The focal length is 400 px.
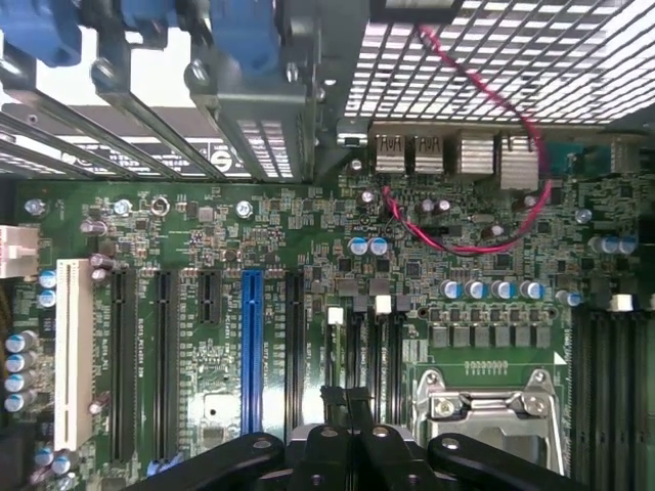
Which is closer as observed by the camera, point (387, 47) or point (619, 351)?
point (387, 47)

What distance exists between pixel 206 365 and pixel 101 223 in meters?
0.086

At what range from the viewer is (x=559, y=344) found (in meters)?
0.205

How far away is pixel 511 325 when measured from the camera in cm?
20.1

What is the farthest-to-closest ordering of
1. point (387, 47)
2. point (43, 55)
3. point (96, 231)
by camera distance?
point (96, 231), point (387, 47), point (43, 55)

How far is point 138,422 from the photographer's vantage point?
0.195 metres

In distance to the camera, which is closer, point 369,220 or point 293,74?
point 293,74

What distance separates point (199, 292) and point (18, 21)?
0.132 meters

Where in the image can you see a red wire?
[484,248]

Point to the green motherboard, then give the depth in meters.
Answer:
(308, 244), 0.200 meters

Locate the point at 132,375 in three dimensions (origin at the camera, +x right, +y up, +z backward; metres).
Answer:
(-0.094, -0.061, -0.195)

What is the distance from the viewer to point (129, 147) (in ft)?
0.455

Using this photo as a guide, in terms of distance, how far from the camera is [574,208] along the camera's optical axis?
20.6 cm

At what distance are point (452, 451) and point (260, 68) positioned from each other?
101 millimetres

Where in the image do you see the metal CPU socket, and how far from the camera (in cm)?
[486,404], 19.8 cm

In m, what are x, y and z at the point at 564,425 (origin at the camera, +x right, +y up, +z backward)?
(0.122, -0.090, -0.205)

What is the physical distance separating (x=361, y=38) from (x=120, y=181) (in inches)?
5.81

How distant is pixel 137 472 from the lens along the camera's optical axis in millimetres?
196

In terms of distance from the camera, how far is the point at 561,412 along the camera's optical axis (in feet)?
0.672

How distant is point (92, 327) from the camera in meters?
0.193
